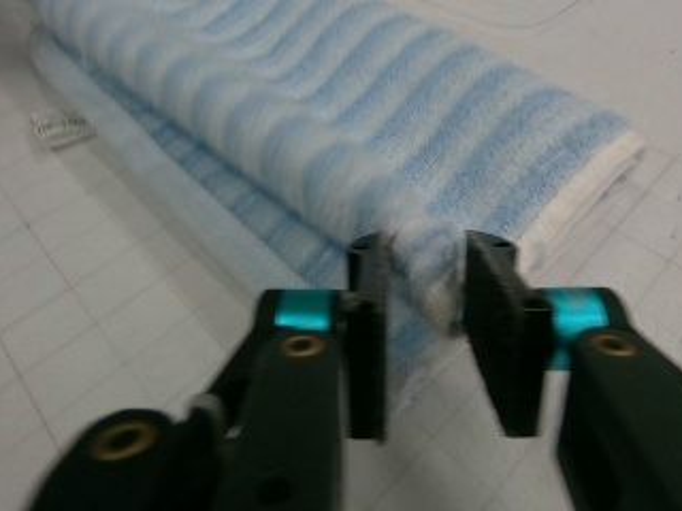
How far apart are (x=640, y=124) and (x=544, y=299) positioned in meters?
0.152

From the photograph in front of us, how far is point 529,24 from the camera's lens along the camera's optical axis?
9.13 inches

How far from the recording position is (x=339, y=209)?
4.78 inches

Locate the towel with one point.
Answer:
(354, 118)

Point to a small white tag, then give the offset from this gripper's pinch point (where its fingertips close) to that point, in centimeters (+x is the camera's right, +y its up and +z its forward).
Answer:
(60, 128), offset (-14.2, 6.3, 10.3)

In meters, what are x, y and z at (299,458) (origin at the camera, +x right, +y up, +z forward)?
(-0.004, -0.021, 0.048)

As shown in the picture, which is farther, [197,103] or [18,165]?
[18,165]

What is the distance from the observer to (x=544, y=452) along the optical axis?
11.3 cm

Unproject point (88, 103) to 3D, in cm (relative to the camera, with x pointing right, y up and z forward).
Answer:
(-11.0, 6.7, 21.0)

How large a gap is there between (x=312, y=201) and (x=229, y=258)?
45mm

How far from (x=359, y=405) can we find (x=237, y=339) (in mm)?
77

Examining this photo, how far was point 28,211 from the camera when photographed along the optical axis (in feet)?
0.607

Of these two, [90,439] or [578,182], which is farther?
[578,182]

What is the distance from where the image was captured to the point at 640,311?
13.2cm

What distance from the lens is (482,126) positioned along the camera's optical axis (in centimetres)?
12.4

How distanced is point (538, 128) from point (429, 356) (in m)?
0.067

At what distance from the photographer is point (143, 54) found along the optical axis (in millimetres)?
185

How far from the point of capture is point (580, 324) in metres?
0.071

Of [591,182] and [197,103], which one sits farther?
[197,103]
